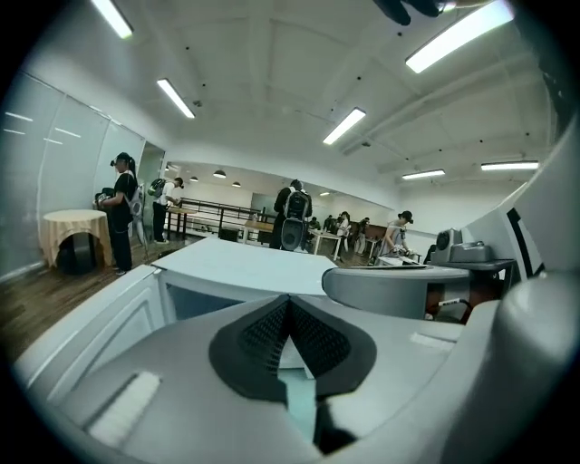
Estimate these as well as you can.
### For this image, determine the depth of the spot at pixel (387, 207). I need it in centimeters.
I'd say 458.7 centimeters.

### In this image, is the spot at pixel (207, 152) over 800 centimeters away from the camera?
No

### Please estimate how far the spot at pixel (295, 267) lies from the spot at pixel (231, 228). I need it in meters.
My estimate is 3.256 meters.

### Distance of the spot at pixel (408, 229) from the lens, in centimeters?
Estimated at 406.4 centimeters.

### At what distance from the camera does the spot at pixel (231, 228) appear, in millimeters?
About 3257 millimeters from the camera.

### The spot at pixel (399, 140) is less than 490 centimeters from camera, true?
Yes

